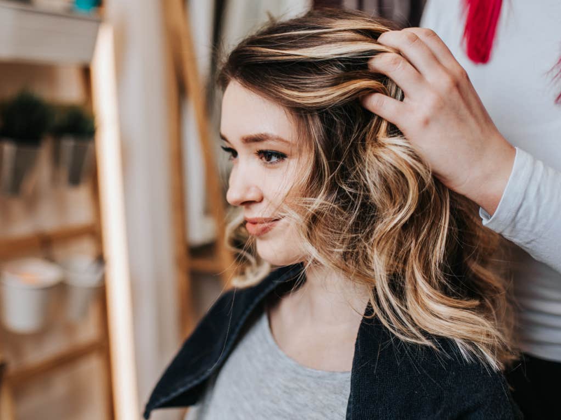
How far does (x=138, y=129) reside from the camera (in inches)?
65.0

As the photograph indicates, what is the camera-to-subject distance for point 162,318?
1.77 m

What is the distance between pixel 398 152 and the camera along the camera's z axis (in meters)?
0.60

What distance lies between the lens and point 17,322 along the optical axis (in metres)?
1.43

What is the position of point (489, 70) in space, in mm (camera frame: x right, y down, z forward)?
(284, -190, 696)

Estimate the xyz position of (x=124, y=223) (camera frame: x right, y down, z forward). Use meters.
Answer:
(-0.49, 0.04, 1.67)

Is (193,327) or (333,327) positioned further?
(193,327)

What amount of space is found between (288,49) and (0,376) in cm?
115

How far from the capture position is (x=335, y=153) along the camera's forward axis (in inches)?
25.8

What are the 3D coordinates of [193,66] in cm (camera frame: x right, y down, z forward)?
(-27, -45, 166)

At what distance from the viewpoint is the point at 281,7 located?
1612mm

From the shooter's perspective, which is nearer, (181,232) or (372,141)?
(372,141)

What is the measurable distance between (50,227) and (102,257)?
8.3 inches

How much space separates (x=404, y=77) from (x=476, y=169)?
116mm

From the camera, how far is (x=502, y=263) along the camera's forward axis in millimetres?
748

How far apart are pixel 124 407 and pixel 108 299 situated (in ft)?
1.22

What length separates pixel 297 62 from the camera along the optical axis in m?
0.64

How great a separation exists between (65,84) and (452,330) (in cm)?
150

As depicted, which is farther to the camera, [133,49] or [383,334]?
[133,49]

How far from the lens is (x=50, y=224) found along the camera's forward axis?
1.71m

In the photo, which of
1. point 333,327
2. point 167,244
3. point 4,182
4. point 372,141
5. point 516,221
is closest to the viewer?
point 516,221

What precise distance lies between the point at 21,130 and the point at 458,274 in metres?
1.17

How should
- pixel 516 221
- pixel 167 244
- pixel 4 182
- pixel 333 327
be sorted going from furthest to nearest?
pixel 167 244 → pixel 4 182 → pixel 333 327 → pixel 516 221
